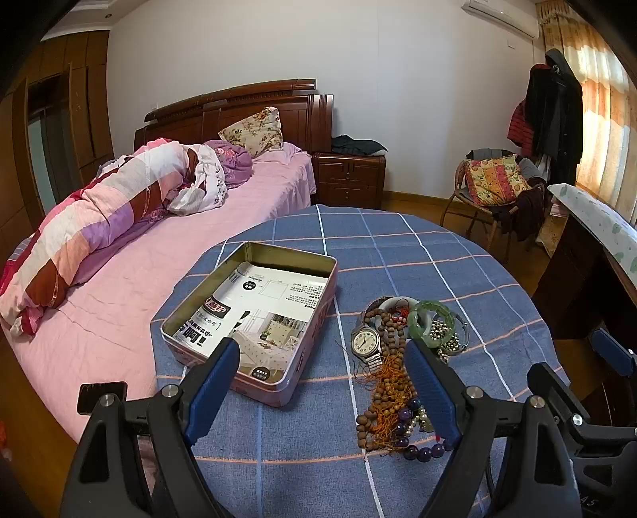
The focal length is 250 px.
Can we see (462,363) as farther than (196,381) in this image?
Yes

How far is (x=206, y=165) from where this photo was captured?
989 millimetres

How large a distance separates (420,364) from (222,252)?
15.23 inches

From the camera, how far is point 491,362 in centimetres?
23.6

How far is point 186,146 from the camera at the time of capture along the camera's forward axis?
0.957m

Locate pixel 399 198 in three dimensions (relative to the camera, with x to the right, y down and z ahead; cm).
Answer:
(72.3, -70.6, 210.0)

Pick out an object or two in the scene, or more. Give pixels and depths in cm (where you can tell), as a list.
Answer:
- wristwatch (365,341): 26.5 cm
- blue checked cloth (398,247): 42.6 cm
- nightstand (350,179): 167.8 cm
- green jade bangle (431,318)
- open pink tin box (254,318): 29.7 cm
- rolled quilt (120,223): 65.4 cm

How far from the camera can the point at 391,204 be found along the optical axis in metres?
2.034

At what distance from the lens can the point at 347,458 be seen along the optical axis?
0.169m

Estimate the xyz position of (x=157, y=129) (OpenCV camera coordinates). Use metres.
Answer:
(-1.581, -1.407, 1.659)

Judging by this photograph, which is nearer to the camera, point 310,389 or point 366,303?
point 310,389

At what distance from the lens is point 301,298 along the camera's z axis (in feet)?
1.086

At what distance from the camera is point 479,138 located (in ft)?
5.250

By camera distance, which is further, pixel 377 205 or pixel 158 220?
pixel 377 205

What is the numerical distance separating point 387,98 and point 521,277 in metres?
1.709

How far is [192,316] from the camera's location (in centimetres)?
27.3

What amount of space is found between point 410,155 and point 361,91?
2.291 feet

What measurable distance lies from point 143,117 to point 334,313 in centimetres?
293.5
